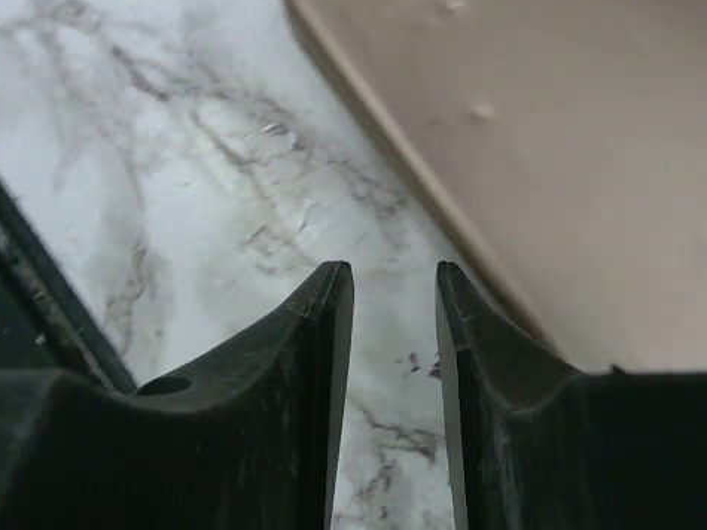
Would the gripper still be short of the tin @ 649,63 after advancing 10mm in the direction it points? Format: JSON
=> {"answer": true}
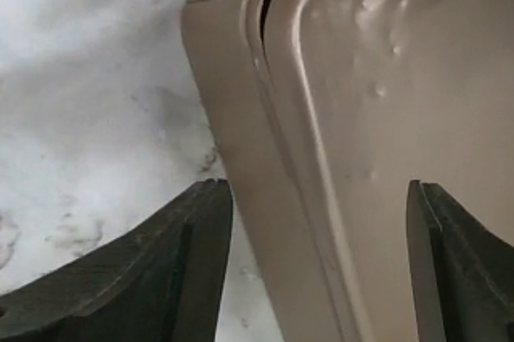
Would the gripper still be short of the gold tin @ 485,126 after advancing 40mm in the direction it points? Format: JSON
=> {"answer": true}
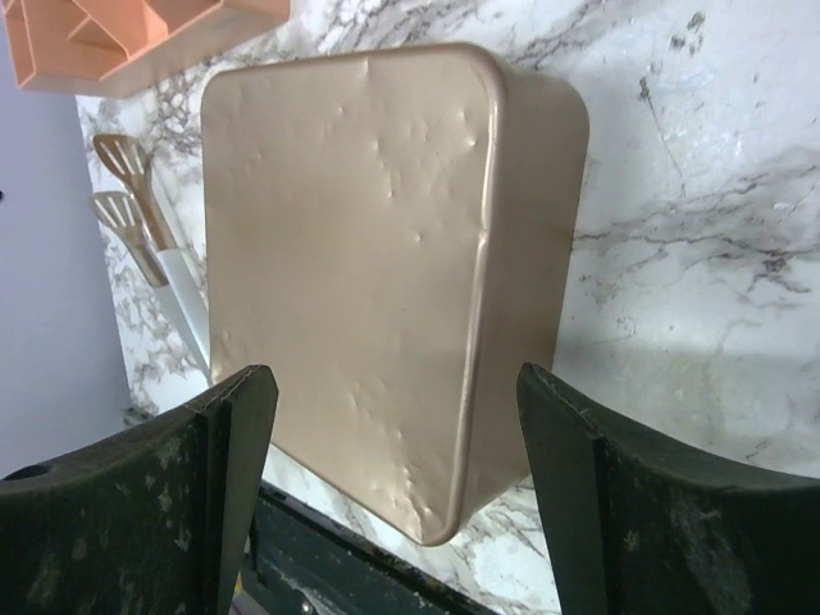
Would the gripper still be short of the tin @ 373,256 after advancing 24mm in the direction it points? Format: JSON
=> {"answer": true}
